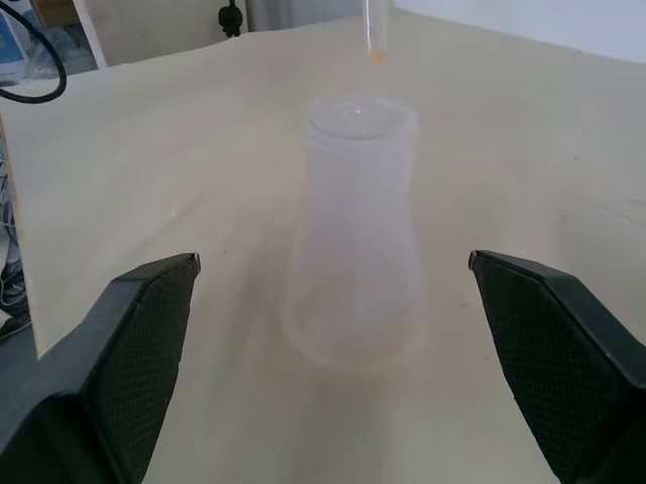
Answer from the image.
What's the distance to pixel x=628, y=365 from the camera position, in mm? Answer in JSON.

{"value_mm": 57}

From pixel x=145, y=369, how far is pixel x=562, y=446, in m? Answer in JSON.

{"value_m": 0.072}

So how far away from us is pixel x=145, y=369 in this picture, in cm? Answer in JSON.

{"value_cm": 6.9}

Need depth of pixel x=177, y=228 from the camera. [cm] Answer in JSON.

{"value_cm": 28.4}

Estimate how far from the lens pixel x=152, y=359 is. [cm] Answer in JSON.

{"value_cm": 7.2}

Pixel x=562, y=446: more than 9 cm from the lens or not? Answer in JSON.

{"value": false}

